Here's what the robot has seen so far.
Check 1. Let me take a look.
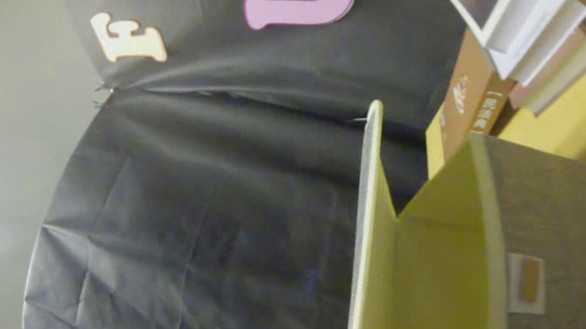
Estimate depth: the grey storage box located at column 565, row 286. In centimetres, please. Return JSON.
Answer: {"result_cm": 12.6}
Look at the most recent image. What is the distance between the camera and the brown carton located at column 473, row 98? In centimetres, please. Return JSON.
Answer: {"result_cm": 43.6}
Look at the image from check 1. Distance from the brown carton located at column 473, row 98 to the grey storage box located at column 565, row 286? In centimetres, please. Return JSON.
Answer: {"result_cm": 39.3}
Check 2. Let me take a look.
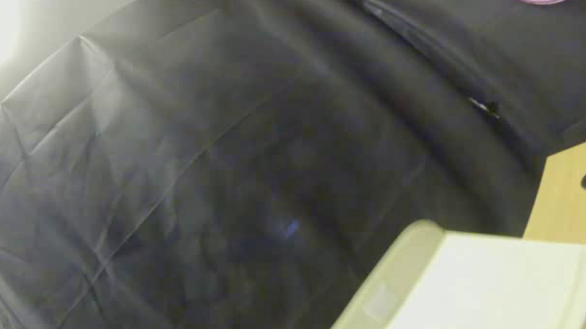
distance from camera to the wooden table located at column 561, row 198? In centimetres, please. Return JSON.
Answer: {"result_cm": 47.9}
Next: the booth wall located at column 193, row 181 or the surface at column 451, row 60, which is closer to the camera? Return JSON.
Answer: {"result": "booth wall located at column 193, row 181"}
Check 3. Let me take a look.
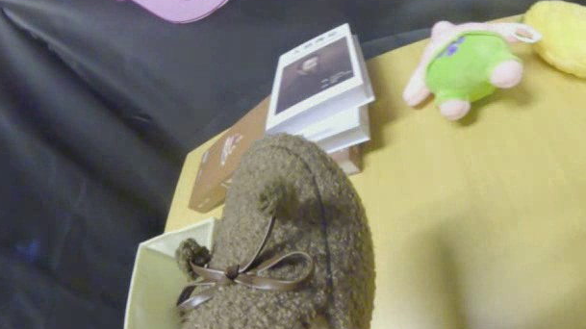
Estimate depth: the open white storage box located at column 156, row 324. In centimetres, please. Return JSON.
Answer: {"result_cm": 37.6}
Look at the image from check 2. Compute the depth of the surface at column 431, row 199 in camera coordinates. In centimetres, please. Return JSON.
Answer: {"result_cm": 65.6}
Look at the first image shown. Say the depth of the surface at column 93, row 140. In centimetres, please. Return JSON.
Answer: {"result_cm": 110.6}
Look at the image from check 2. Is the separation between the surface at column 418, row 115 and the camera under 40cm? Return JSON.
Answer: {"result": false}
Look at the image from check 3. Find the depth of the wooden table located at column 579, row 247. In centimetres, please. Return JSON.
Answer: {"result_cm": 22.2}
